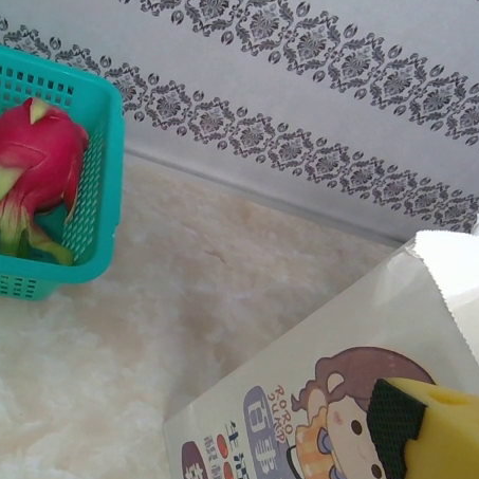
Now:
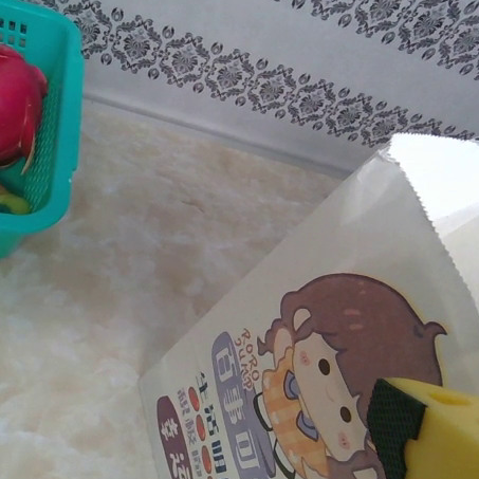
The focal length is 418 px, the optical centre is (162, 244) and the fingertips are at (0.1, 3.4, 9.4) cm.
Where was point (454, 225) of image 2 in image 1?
[462, 301]
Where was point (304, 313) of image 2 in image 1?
[337, 378]
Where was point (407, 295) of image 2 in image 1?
[431, 372]
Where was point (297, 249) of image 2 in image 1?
[331, 320]
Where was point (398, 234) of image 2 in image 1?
[422, 319]
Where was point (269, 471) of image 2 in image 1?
out of view
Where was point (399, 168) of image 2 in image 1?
[423, 264]
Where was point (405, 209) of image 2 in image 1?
[428, 299]
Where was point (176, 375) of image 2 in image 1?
[203, 422]
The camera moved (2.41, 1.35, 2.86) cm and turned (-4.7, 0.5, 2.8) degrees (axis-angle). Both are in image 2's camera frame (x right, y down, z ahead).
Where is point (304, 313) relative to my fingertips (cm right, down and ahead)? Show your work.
Same point in image 1: (337, 378)
Lens distortion: small, but the parallax is too slight for a reliable depth
Depth by eye ≈ 15.8 cm
Right of the camera = (x − centre x) × depth ÷ focal length = (304 − 162) × 15.8 ÷ 418 = 5.4 cm
Down from the camera = (y − centre y) × depth ÷ focal length = (313 − 244) × 15.8 ÷ 418 = 2.6 cm
Offset = (right, down, depth) − fingertips = (5.4, 2.6, 15.8) − (0.1, 3.4, 9.4) = (5.3, -0.8, 6.4) cm
Would the fingertips close on that exact spot? no
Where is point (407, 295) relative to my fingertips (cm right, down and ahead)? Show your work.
Same point in image 1: (431, 372)
Lens distortion: small
With the camera's turn undone = (431, 372) rotated by (4.7, -0.5, -2.8) degrees = (426, 322)
Disparity in y = 322 − 295 = 27 px
Pixels from centre = 322 − 244 = 78 px
Depth = (focal length × move down − pixels from centre × move ahead) ÷ disparity = (418 × 1.35 − 78 × 2.86) ÷ 27 = (564.3 − 223.08) ÷ 27 = 341.22 ÷ 27 = 12.6 cm
Right of the camera = (x − centre x) × depth ÷ focal length = (407 − 162) × 12.6 ÷ 418 = 7.4 cm
Down from the camera = (y − centre y) × depth ÷ focal length = (295 − 244) × 12.6 ÷ 418 = 1.5 cm
Offset = (right, down, depth) − fingertips = (7.4, 1.5, 12.6) − (0.1, 3.4, 9.4) = (7.3, -1.9, 3.2) cm
Would the fingertips close on that exact spot? no
